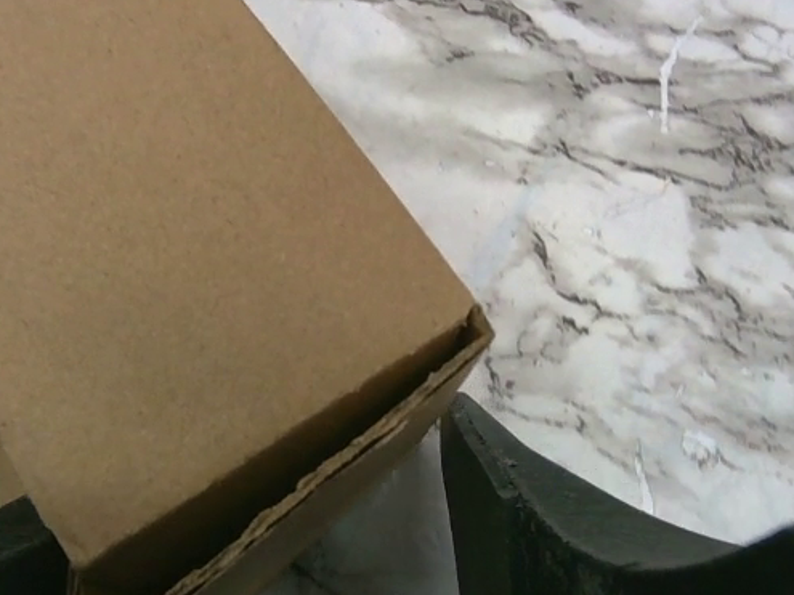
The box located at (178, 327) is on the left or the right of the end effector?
Left.
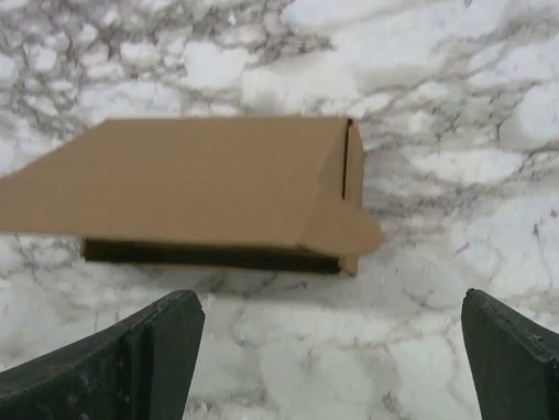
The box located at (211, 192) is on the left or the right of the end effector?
Left.
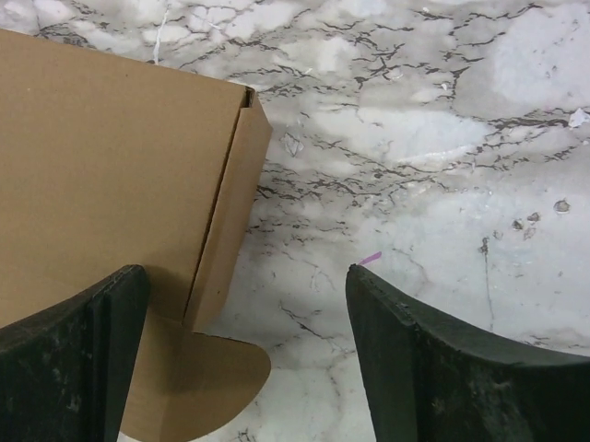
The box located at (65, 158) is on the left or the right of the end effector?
Left.
